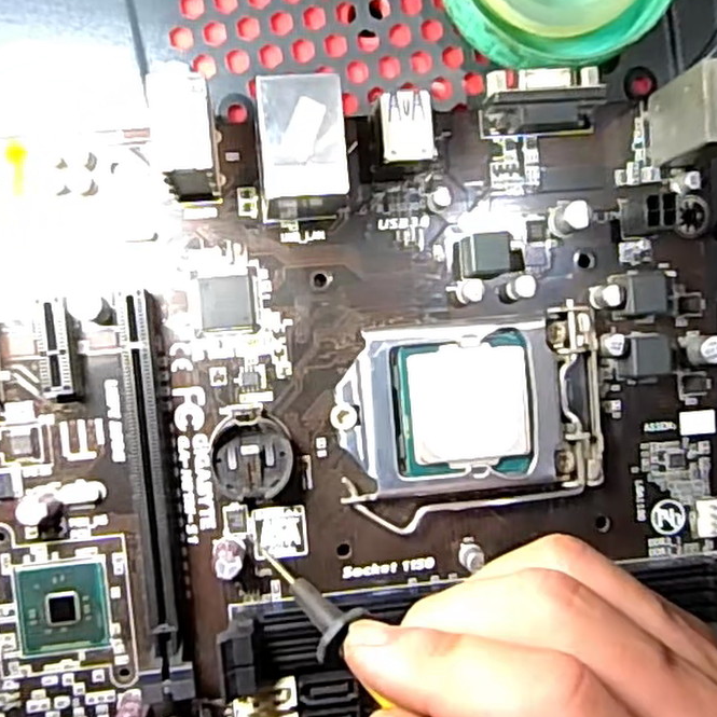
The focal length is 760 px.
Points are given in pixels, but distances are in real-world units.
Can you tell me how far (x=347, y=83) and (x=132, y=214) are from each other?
2.70 inches

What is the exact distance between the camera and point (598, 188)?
0.219 meters

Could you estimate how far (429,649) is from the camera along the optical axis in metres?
0.151

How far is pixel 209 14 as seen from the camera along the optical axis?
8.08 inches

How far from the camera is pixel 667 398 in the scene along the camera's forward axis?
0.222m

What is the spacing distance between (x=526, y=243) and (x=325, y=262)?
0.057 m

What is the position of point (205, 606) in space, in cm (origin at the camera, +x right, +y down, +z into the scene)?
(-4.2, 6.8, 20.1)

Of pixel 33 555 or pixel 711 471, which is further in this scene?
pixel 711 471

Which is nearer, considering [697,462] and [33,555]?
[33,555]

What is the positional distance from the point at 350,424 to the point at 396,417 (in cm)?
1.2

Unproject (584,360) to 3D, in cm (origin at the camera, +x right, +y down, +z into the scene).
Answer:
(6.4, 0.1, 21.6)

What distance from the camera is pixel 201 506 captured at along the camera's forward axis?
202mm

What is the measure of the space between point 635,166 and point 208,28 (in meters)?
0.123

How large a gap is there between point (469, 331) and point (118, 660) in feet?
0.425

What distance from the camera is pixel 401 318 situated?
211mm

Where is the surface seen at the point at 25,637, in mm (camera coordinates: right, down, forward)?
(-88, 74, 194)

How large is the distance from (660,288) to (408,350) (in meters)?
0.072

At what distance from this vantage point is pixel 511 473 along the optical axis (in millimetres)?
209

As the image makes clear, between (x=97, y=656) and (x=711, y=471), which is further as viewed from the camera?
(x=711, y=471)

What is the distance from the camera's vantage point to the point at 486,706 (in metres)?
0.138

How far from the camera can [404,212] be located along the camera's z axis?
0.212 metres
